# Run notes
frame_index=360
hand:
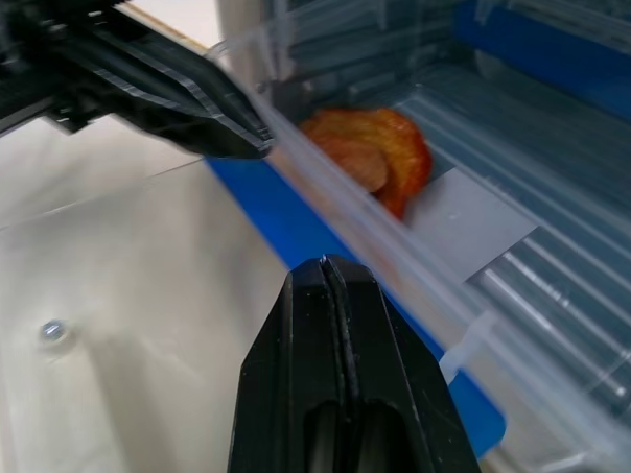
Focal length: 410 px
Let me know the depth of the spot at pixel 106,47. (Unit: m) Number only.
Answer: 0.117
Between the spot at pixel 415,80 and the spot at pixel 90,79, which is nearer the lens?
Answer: spot at pixel 90,79
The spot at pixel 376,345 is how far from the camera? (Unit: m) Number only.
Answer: 0.064
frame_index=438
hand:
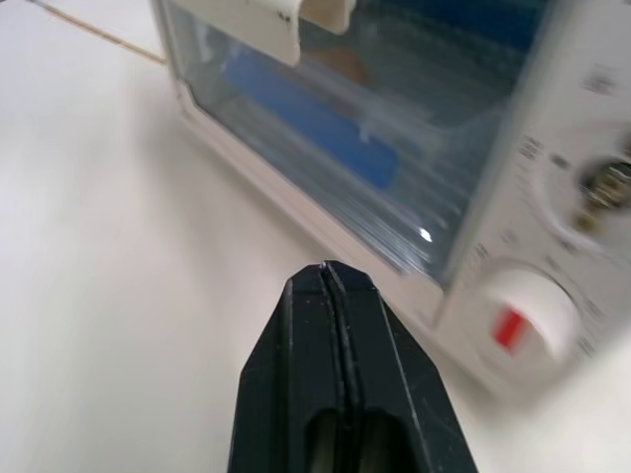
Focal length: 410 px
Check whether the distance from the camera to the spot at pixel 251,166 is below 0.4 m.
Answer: Yes.
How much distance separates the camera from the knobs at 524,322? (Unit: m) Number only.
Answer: 0.140
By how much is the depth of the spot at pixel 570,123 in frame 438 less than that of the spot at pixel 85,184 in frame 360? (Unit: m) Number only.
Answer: 0.149
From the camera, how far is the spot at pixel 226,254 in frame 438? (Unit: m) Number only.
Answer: 0.264
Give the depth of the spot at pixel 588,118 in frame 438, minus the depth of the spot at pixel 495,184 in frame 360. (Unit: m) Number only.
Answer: -0.113
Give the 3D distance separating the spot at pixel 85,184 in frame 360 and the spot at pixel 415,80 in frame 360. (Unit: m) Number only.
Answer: 0.221
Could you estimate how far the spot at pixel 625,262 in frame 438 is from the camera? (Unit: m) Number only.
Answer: 0.114
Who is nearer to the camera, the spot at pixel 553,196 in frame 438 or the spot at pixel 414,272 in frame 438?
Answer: spot at pixel 553,196 in frame 438
